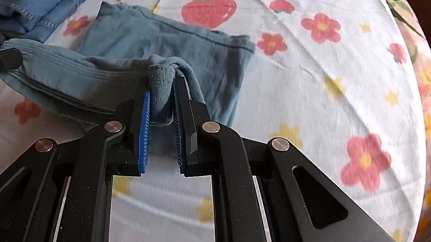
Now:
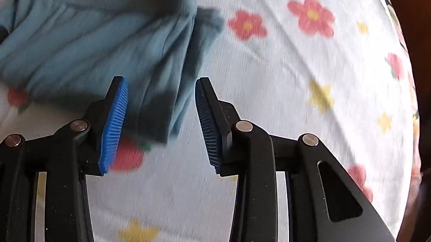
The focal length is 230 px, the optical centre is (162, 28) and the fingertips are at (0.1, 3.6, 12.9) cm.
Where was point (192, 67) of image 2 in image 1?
[236, 80]
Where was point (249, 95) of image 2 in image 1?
[279, 92]
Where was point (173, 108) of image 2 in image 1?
[224, 111]
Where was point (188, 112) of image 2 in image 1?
[236, 112]
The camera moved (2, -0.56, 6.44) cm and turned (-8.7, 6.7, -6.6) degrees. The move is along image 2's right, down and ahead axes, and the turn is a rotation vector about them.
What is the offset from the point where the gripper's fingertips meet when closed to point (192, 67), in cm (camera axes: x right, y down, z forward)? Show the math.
Same point in image 1: (236, 80)
Lens distortion: too large to triangulate
Estimated depth ≈ 16.8 cm
Right of the camera = (x - centre x) * depth / focal length = (192 - 162) * 16.8 / 230 = 2.2 cm
Down from the camera = (y - centre y) * depth / focal length = (67 - 28) * 16.8 / 230 = 2.8 cm
Offset = (right, down, depth) - fingertips = (2.2, 2.8, 16.8) - (0.1, 3.6, 12.9) = (2.1, -0.8, 3.9) cm
Between the fingers? no
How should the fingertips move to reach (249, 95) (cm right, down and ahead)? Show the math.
Same point in image 1: (279, 92)
Lens distortion: too large to triangulate
Estimated depth ≈ 16.6 cm
Right of the camera ≈ 6.8 cm
Down from the camera ≈ 5.2 cm
Offset = (right, down, depth) - fingertips = (6.8, 5.2, 16.6) - (0.1, 3.6, 12.9) = (6.7, 1.6, 3.7) cm
Between the fingers? no
